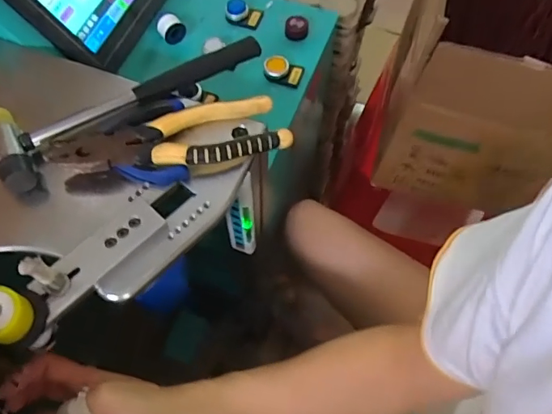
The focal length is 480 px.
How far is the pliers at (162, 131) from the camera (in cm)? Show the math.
Edge pixels: (69, 166), (290, 131)
Actual span parallel to the image plane ~ 19.2 cm
Span in pixels = sqrt((290 - 69)**2 + (166 - 131)**2) = 224 px
Depth = focal length * actual span / span in pixels = 480 * 19.2 / 224 = 41.1 cm
